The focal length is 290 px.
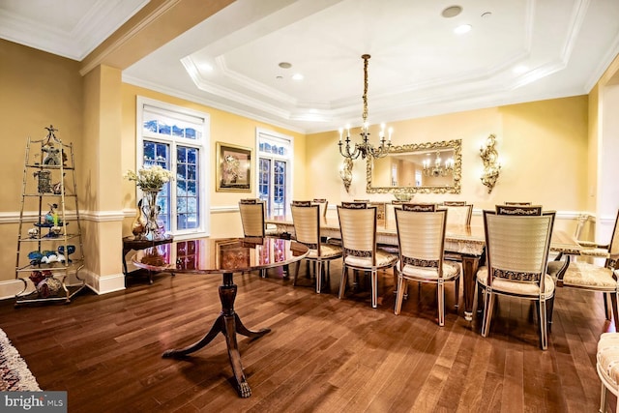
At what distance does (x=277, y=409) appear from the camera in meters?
1.52

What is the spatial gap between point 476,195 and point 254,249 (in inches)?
176

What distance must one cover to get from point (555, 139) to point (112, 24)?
19.7ft

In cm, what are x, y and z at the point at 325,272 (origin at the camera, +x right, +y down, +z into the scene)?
(24, 99, 434)

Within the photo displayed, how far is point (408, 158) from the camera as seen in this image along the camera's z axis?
5.79 m

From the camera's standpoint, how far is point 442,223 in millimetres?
2514

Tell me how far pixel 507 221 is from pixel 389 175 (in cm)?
395

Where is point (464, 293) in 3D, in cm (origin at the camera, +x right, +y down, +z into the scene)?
(142, 80, 266)

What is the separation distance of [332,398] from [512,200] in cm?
470

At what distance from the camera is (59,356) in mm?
1983

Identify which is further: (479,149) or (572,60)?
(479,149)

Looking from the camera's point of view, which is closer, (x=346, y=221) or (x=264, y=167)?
(x=346, y=221)

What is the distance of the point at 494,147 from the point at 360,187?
8.46 ft

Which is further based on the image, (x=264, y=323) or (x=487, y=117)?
(x=487, y=117)

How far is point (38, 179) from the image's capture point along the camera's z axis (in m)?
3.10

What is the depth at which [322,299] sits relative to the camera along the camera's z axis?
10.3 ft

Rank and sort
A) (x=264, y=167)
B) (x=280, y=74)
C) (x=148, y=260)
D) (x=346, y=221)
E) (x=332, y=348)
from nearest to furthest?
(x=148, y=260)
(x=332, y=348)
(x=346, y=221)
(x=280, y=74)
(x=264, y=167)

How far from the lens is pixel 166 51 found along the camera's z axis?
3.29 metres

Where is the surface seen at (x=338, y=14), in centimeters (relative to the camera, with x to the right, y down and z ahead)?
(29, -191, 287)

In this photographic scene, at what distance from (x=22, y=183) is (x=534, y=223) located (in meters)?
4.85

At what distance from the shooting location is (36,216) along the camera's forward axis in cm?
326

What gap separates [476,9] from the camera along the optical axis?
2.78 m

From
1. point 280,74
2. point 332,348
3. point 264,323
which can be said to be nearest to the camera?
point 332,348
